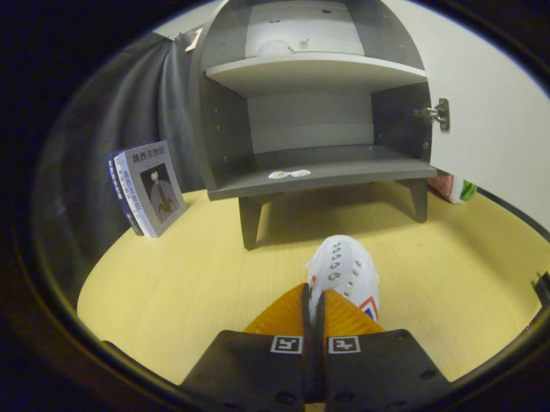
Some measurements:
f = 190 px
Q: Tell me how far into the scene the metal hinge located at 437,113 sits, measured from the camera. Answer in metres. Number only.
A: 0.162
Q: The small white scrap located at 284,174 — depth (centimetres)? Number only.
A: 26.7
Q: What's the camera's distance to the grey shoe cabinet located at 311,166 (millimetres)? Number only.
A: 287
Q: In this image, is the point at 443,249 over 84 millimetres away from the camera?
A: yes
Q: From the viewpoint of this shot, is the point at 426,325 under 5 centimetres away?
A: no
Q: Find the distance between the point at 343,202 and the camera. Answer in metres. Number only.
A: 0.391
